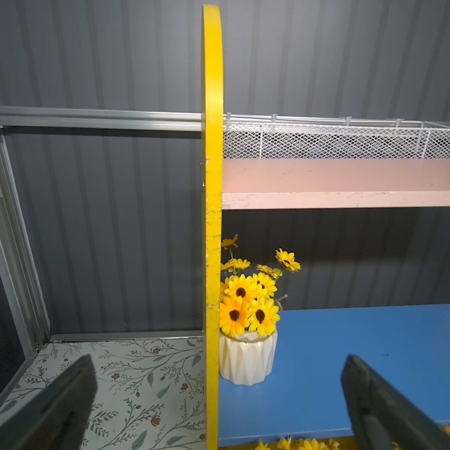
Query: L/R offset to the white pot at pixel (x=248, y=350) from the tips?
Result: Right: 1.6 in.
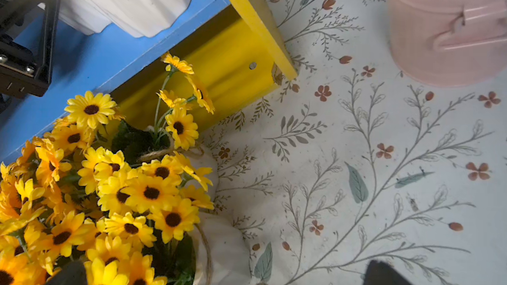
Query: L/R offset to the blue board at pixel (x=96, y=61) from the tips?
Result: Left: 5.2 in.
